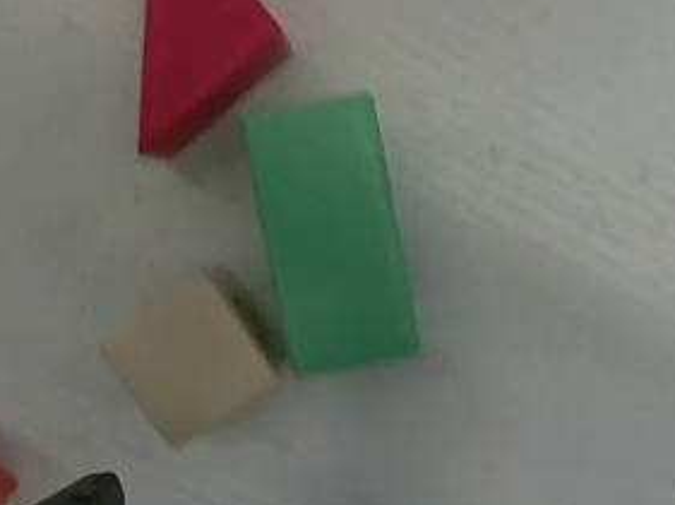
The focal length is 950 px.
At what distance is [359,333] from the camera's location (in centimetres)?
20.9

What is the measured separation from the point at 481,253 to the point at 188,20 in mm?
87

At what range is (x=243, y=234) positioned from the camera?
237 millimetres

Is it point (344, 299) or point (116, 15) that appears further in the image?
point (116, 15)

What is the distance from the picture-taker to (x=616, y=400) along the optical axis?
23.7 cm

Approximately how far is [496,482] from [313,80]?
0.111 meters

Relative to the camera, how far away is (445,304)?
23.6cm

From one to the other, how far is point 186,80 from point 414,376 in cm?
9.0

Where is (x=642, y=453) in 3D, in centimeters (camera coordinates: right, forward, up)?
(8.0, 23.8, -5.2)

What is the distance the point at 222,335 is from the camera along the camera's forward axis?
8.26 inches

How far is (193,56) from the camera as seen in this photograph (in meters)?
0.207

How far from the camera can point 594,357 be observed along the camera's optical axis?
236 mm

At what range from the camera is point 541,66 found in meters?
0.231

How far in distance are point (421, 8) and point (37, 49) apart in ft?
0.298

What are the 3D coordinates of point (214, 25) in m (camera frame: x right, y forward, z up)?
(-0.025, 0.206, 0.047)

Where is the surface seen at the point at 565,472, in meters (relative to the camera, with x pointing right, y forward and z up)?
(0.060, 0.239, -0.057)

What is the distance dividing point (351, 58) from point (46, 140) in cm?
7.5

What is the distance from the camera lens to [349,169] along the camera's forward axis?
8.15 inches

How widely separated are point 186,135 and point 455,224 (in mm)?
67

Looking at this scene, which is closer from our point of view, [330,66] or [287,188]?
[287,188]
